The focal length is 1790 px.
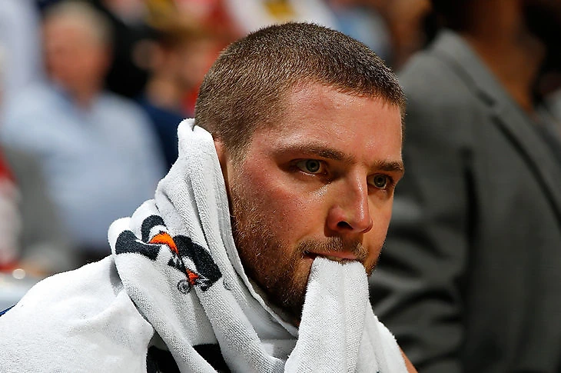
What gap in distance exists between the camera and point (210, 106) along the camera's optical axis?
3266 millimetres

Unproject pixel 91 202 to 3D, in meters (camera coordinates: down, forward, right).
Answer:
(0.08, 8.73, -0.93)

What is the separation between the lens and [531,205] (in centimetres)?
502

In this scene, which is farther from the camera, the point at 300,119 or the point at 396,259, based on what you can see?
the point at 396,259

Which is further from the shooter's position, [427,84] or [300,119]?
[427,84]

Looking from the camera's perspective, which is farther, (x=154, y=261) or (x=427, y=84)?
(x=427, y=84)

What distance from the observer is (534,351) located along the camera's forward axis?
4.92 meters

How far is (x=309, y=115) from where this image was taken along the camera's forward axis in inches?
119

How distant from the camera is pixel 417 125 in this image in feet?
16.6

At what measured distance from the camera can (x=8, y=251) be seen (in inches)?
277

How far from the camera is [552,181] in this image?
16.8 ft

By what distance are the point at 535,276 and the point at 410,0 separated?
268 inches

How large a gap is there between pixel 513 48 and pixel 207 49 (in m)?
5.68

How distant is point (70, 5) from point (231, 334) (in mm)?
6663

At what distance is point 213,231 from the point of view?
3.01 metres

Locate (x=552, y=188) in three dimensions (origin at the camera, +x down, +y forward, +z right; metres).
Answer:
(0.01, 5.09, 0.78)

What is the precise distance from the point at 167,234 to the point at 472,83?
2.40 meters

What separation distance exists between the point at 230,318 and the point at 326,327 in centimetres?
16

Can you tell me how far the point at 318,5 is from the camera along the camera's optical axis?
50.1 ft

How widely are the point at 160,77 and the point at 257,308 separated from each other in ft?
26.8

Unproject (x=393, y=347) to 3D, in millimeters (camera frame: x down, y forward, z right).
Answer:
(325, 3615, 229)
